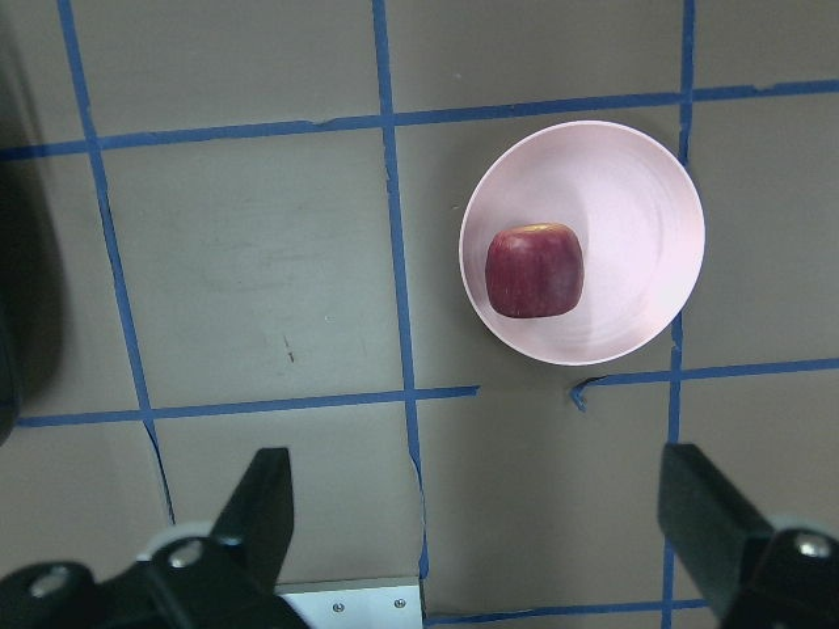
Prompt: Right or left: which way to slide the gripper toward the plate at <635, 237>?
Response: right

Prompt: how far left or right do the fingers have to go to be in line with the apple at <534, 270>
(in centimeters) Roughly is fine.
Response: 6 cm to the right

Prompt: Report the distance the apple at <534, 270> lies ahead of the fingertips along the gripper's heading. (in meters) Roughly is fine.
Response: 0.29 m

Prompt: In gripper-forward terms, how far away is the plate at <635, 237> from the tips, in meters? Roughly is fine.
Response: 0.37 m

